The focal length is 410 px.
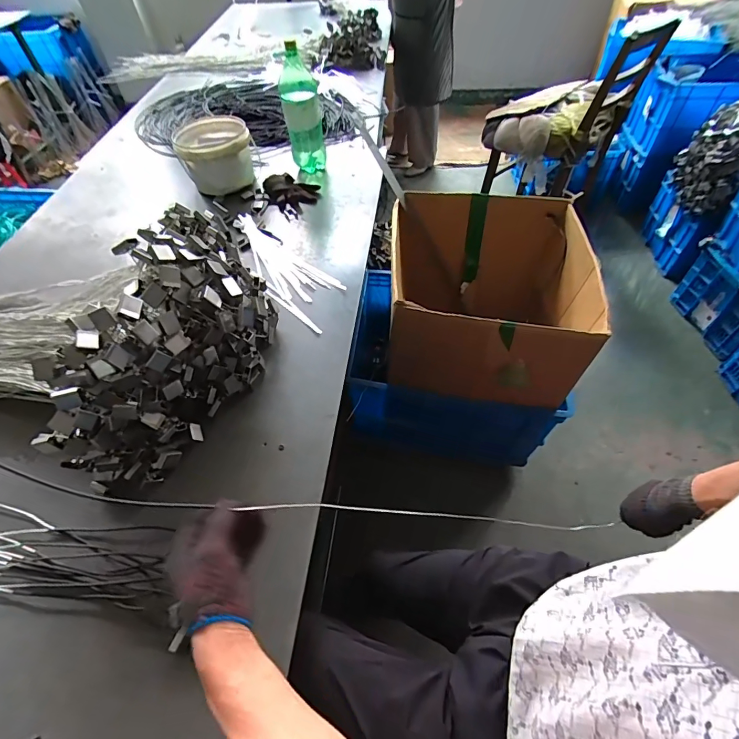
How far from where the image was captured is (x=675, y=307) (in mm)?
2071

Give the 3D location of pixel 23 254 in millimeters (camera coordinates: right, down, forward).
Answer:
(-978, -326, 1165)

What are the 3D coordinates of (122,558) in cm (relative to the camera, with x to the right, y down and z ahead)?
(-36.3, 27.7, 60.5)

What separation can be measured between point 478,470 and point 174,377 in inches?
43.29

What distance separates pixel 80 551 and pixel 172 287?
1.380 ft

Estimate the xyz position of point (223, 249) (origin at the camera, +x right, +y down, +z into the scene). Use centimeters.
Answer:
(-29.4, -24.2, 83.0)

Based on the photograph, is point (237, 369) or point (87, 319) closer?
point (87, 319)

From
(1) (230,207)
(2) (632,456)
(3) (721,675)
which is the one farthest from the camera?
(2) (632,456)

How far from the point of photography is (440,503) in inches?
54.85

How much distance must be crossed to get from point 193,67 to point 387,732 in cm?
291.2

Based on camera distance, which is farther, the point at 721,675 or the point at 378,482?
the point at 378,482

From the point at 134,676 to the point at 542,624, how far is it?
50.9cm

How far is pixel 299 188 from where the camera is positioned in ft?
4.057

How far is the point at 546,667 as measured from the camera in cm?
38.1

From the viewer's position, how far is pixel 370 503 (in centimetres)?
135.4

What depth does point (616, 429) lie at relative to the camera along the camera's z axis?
64.64 inches

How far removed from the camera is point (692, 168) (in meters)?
1.966

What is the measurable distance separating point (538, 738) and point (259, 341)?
0.718m

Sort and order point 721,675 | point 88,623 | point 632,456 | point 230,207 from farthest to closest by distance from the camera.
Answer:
point 632,456 → point 230,207 → point 88,623 → point 721,675

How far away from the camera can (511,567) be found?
1.914 feet

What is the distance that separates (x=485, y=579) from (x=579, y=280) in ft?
2.934

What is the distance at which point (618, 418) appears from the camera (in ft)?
5.503

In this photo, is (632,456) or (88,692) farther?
(632,456)
